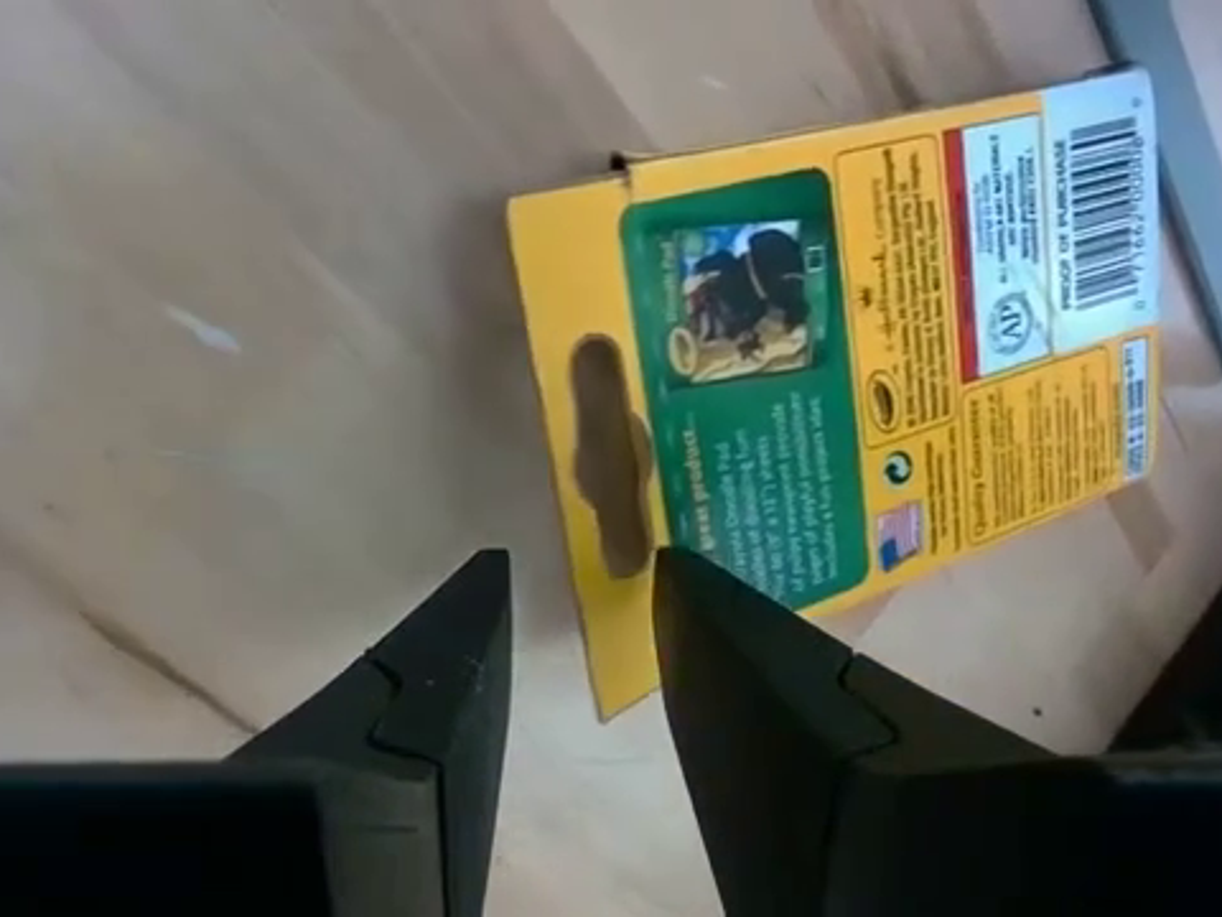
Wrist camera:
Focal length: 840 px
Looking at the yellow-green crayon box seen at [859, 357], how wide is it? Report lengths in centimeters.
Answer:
7.0 cm
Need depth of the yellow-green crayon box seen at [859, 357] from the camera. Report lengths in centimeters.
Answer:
12.0 cm
